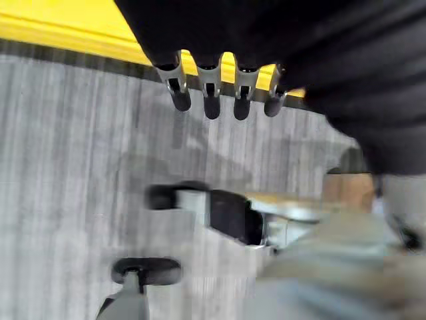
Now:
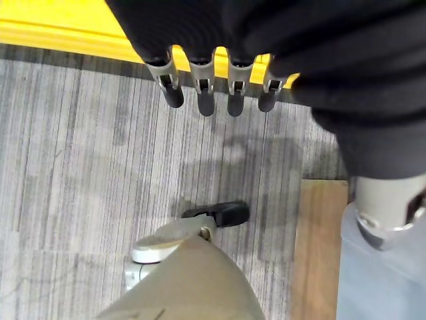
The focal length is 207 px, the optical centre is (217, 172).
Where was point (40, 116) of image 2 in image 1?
[103, 121]
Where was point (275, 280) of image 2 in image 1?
hidden
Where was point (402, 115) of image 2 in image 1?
on the gripper
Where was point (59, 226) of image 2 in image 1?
[125, 224]
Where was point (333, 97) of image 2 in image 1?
on the gripper
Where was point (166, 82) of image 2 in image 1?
on the gripper
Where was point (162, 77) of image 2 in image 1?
on the gripper
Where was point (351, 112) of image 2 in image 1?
on the gripper
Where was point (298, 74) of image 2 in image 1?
on the gripper
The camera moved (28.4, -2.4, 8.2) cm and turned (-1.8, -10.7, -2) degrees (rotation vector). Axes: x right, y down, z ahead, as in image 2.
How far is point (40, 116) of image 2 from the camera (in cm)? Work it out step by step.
In image 1: (103, 121)
Lens distortion: small
Without the rotation = (103, 121) rotated by (1.8, 10.7, 2) degrees = (150, 115)
Shift in x = 150 - 40 = 110 px
Pixels from centre = 150 - 217 = -67 px
Depth = (focal length * move right - pixels from centre * move ahead) / shift = (207 * 28.4 - (-67) * 8.2) / 110 = (5878.8 - (-549.4)) / 110 = 6428.2 / 110 = 58.4 cm
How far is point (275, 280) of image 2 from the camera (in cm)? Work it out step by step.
In image 1: hidden, so can't triangulate
Depth ~ 61.6 cm
